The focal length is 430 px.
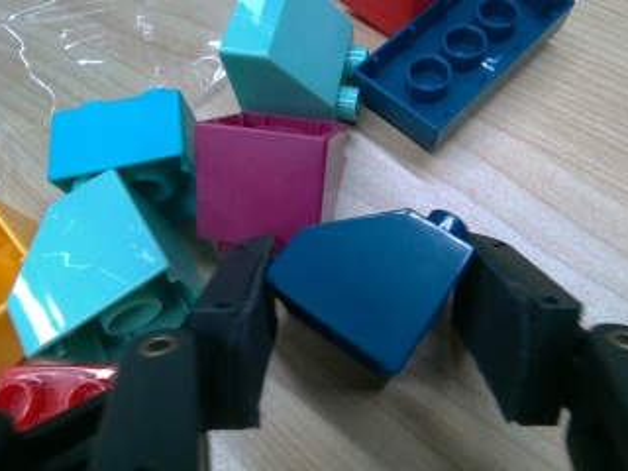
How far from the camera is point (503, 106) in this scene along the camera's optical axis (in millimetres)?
128

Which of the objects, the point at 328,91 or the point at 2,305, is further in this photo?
the point at 328,91

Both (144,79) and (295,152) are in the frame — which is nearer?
(295,152)

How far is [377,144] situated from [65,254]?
8.6 centimetres

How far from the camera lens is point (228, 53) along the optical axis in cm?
10.6

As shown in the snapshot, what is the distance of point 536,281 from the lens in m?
0.070

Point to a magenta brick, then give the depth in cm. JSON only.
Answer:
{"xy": [263, 177], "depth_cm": 9.7}

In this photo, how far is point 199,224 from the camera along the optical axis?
4.07 inches

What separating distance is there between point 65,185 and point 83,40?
8.5 centimetres

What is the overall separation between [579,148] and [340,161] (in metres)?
0.071

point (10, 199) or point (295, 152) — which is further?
point (10, 199)

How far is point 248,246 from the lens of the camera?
0.302 ft

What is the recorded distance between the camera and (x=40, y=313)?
0.277 feet

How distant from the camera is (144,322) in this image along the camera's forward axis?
92 millimetres

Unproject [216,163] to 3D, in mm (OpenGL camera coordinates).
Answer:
(-22, 16, -98)

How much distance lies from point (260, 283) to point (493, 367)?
0.146ft

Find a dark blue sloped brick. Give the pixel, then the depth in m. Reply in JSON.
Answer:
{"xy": [369, 285], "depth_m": 0.074}

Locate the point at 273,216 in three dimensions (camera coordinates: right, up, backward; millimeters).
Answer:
(-9, 4, -99)

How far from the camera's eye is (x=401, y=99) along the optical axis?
0.125 m
